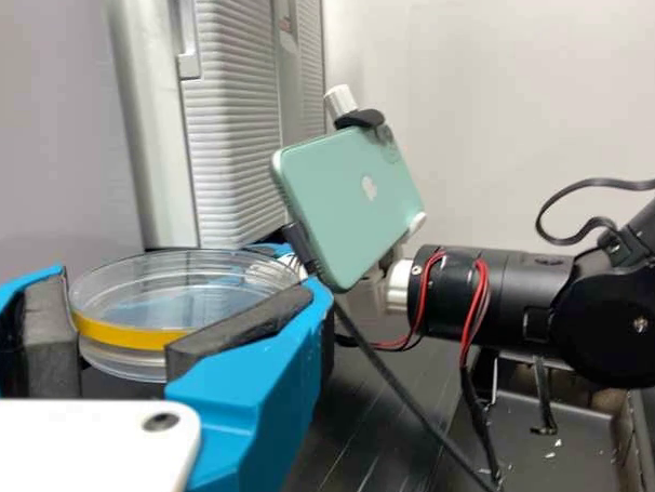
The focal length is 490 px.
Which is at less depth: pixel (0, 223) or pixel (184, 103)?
Pixel (0, 223).

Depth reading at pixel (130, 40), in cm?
40.2 centimeters.

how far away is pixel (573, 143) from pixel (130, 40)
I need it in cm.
51.9 centimeters.

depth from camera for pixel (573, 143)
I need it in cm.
61.7 centimeters.

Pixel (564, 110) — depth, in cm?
61.0 centimeters.

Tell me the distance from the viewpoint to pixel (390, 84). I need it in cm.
68.1 centimeters.

